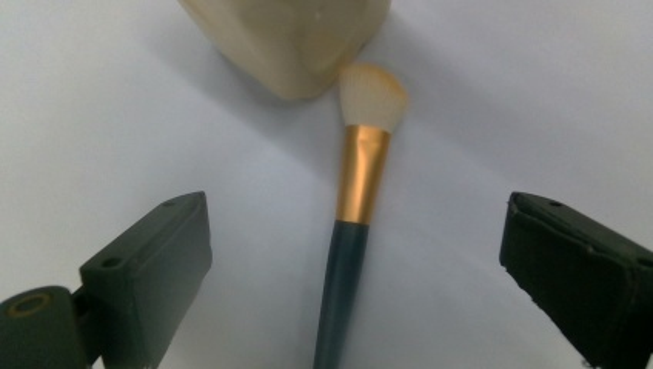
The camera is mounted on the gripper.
Of the two, the worktop at <93, 116> and the brush at <351, 246>, the farther is the worktop.
For the spot at pixel <433, 285> versus the spot at pixel <202, 56>, the deeper object is the spot at pixel <202, 56>.
The spot at pixel <80, 94> appears at a camera distance of 19 cm.
Looking at the spot at pixel <607, 179> and the spot at pixel <177, 240>, the camera sits closer to the spot at pixel <177, 240>.
The range from the camera to the spot at pixel <376, 300> is 16 cm.
From the viewpoint of this photo, the spot at pixel <83, 122> is 19 cm away.
The direct distance between the brush at <351, 246> and the worktop at <93, 116> works out to 16 cm.
